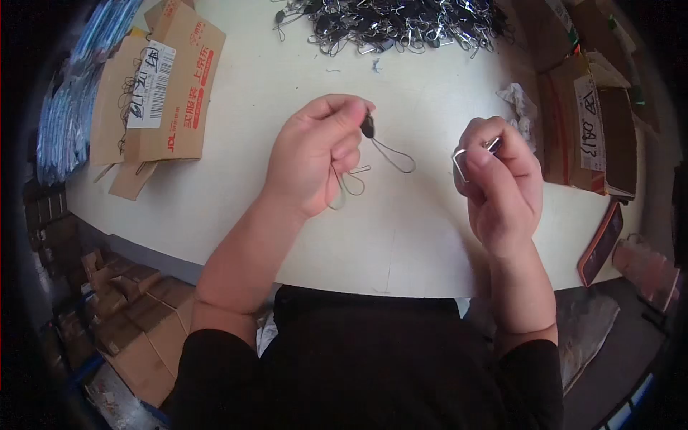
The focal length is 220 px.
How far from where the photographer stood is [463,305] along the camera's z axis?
41.2 centimetres

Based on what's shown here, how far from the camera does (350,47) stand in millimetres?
204

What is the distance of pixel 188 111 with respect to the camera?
19.8 centimetres

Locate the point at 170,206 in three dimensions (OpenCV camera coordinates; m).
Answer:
(-0.297, -0.018, 0.269)

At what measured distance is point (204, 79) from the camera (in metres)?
0.20

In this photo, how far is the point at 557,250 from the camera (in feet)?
0.72

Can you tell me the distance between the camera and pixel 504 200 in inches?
4.11

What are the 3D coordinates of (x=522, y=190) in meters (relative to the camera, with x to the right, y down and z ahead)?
(0.105, -0.017, 0.107)

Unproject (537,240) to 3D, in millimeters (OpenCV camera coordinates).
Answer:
(248, 32, 220)

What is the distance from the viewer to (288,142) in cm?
16.0

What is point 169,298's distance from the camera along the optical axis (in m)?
1.22

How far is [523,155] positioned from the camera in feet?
0.34
